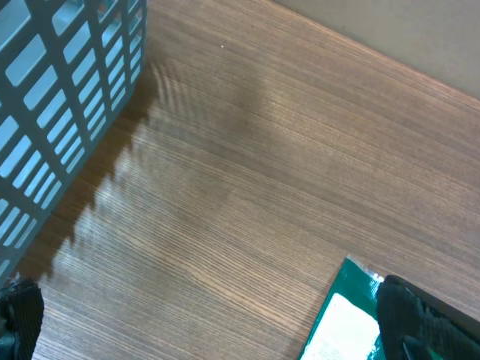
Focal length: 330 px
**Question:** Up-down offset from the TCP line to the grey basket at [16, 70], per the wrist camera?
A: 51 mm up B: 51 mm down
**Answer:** A

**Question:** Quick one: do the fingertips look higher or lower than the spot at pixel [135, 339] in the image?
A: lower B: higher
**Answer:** B

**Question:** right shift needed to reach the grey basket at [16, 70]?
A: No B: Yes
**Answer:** A

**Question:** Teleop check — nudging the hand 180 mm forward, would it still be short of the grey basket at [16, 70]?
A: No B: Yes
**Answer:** A

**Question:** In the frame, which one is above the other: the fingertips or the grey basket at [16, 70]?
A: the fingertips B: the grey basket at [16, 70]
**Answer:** B

